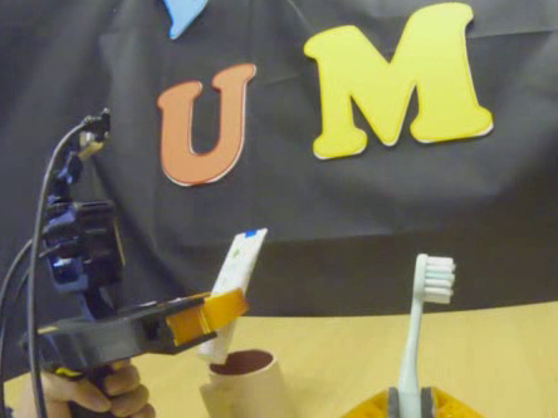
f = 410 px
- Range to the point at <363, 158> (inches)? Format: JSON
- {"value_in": 32.1}
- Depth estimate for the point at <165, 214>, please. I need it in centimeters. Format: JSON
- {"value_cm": 115.3}
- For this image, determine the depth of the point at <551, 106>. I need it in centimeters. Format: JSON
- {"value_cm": 58.1}
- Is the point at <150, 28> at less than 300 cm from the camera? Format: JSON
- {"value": true}
